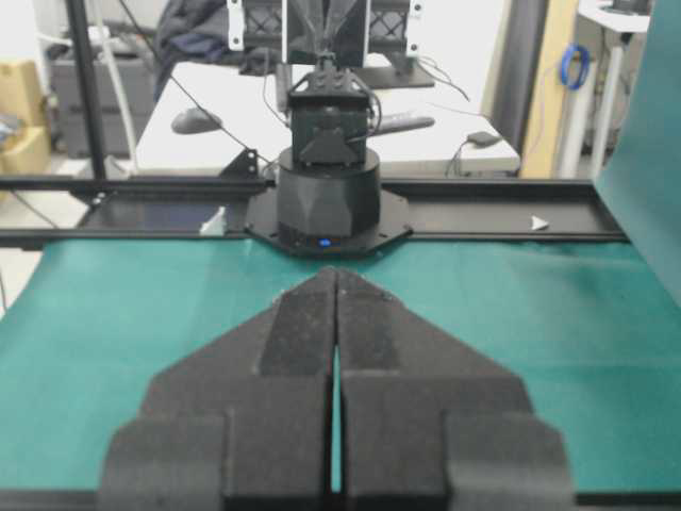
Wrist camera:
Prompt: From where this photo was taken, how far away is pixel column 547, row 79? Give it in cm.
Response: The camera is 209.0 cm from pixel column 547, row 79.

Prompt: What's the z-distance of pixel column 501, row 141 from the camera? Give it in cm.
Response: I'd estimate 116.7 cm.

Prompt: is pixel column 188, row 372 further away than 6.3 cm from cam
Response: Yep.

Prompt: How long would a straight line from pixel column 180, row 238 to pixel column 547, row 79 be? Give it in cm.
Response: Somewhere around 161.5 cm.

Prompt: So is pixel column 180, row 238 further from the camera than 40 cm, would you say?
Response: Yep.

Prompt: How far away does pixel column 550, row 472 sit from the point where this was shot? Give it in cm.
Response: The camera is 7.8 cm from pixel column 550, row 472.

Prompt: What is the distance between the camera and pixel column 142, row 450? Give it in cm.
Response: Estimated at 7.9 cm.

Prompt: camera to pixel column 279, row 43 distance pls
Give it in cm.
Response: It's 71.0 cm away.

